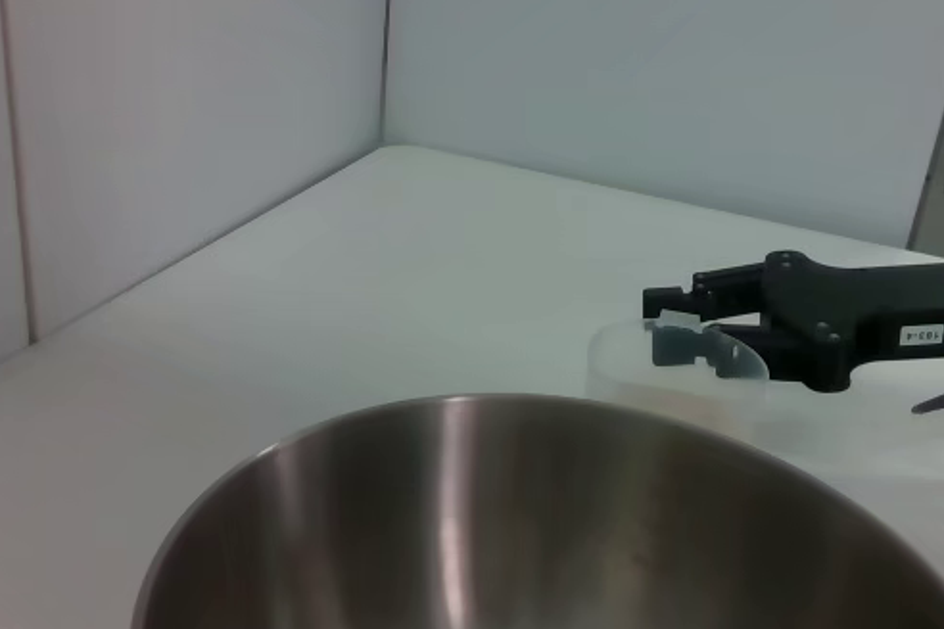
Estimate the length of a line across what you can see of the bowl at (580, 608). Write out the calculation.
Physical size ~ 22.6 cm
Edge pixels: (146, 579), (939, 579)
Size in the image = 939 - 146 = 793 px
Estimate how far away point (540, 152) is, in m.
0.886
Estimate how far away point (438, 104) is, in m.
0.900
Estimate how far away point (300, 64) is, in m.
0.772
